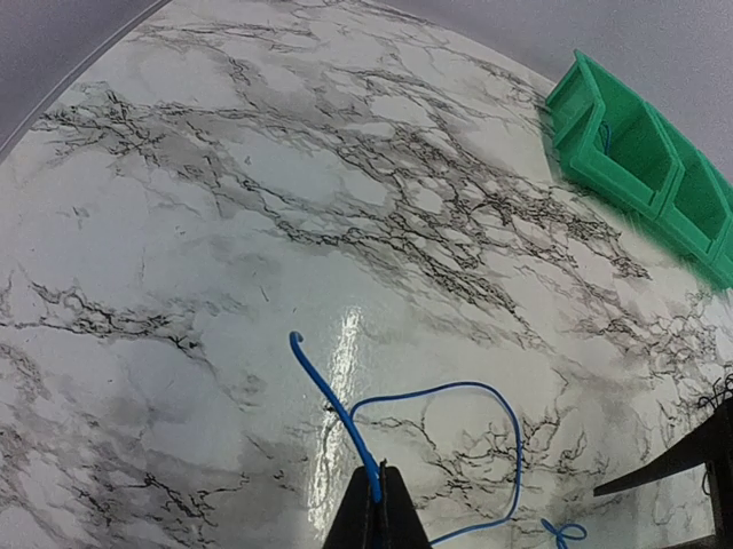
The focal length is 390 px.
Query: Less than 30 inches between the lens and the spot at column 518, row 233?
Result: Yes.
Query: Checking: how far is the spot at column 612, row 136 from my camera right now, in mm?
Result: 417 millimetres.
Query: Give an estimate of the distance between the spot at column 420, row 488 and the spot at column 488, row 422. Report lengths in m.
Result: 0.054 metres.
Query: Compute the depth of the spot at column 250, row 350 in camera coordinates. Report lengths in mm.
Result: 175 millimetres.
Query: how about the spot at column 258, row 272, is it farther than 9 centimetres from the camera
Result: Yes.
